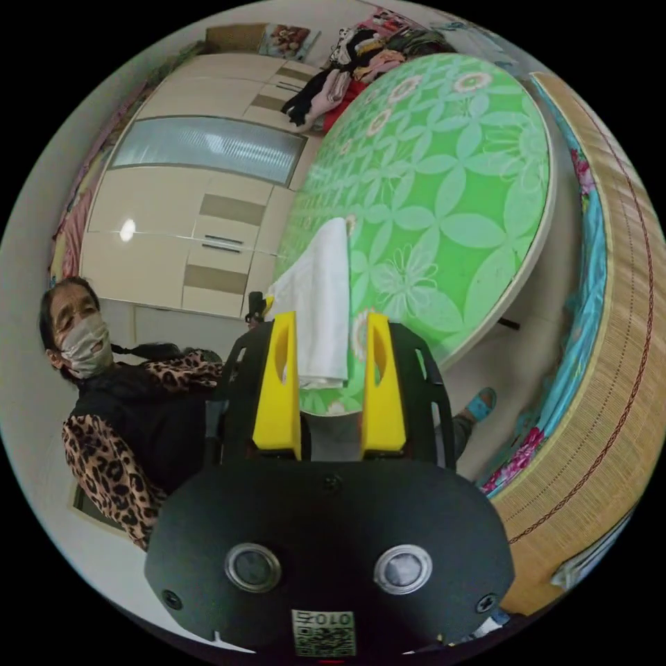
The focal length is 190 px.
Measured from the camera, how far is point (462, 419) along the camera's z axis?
24.81 inches

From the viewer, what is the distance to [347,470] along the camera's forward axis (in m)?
0.048
